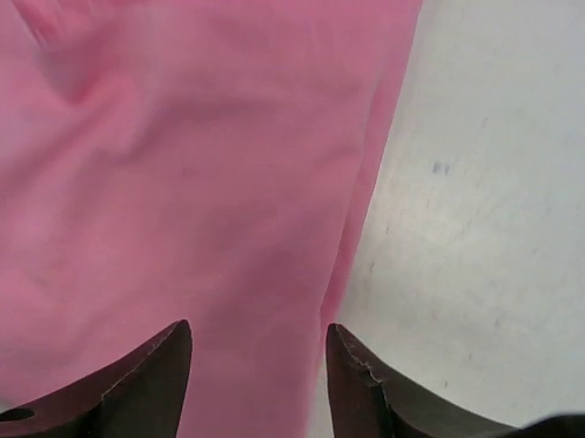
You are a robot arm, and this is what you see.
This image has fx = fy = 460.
Q: How far does the cloth at <128, 164> sit from the gripper fingertips?
A: 11.5cm, roughly.
